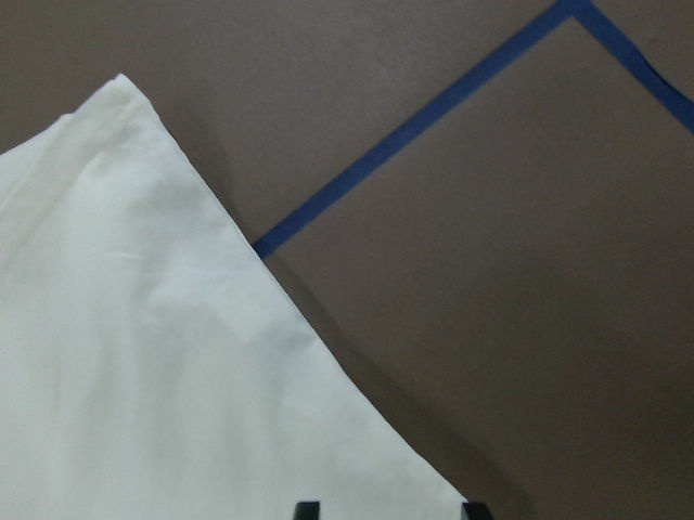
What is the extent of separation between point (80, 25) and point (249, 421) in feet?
0.822

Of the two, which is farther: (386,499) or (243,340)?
(243,340)

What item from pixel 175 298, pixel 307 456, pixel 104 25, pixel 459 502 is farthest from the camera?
pixel 104 25

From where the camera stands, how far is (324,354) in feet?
0.771

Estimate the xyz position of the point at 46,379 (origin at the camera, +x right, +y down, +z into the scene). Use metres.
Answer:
(-0.164, 0.066, 0.272)

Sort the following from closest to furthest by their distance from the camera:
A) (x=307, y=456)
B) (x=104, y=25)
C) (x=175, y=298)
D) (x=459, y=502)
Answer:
(x=459, y=502) < (x=307, y=456) < (x=175, y=298) < (x=104, y=25)

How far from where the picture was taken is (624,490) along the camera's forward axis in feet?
0.666

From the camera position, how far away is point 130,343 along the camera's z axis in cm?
26.1

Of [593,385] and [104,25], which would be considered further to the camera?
[104,25]

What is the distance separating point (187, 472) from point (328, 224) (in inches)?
5.44

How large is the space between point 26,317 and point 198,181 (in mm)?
127

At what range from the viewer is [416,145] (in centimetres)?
24.0

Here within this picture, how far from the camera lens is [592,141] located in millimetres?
222

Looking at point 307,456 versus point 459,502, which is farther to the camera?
point 307,456

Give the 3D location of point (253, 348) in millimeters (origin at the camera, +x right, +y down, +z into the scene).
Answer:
(-46, 44, 244)

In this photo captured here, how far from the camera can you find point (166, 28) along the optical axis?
0.926ft

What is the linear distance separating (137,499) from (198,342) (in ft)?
0.270

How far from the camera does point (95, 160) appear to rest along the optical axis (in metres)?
0.275

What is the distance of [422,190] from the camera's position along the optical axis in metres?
0.237

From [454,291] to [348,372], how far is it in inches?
2.44

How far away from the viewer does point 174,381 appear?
25.0cm

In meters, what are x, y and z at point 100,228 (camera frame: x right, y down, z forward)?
(-0.136, -0.017, 0.275)

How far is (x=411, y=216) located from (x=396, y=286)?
34 millimetres
